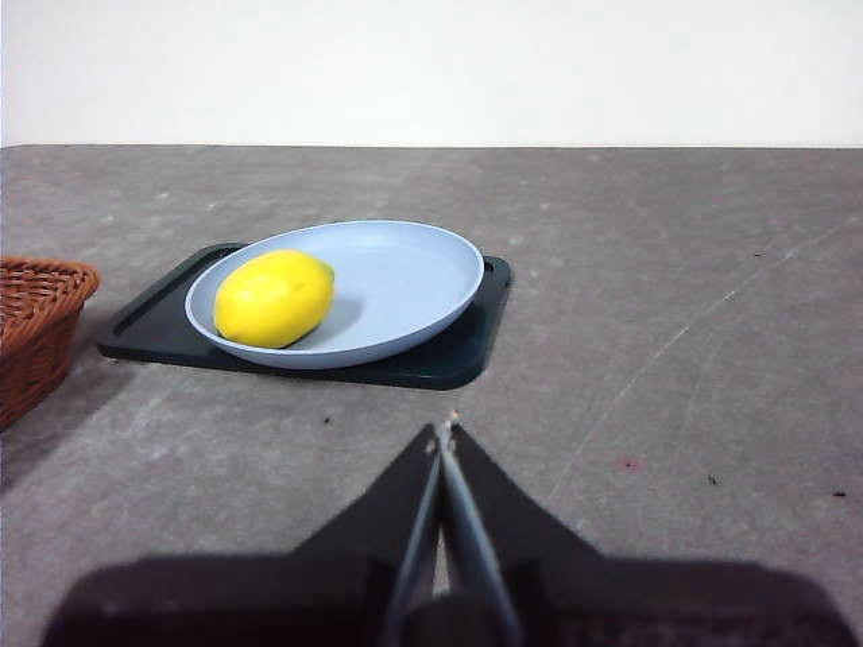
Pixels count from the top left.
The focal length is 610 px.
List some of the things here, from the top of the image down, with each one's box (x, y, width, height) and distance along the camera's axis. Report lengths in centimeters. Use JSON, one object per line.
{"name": "light blue plate", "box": [185, 221, 299, 148], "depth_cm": 44.3}
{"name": "black tray", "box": [97, 243, 414, 147], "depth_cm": 42.4}
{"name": "yellow lemon", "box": [213, 249, 121, 99], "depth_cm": 35.1}
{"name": "brown wicker basket", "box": [0, 256, 98, 174], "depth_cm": 34.1}

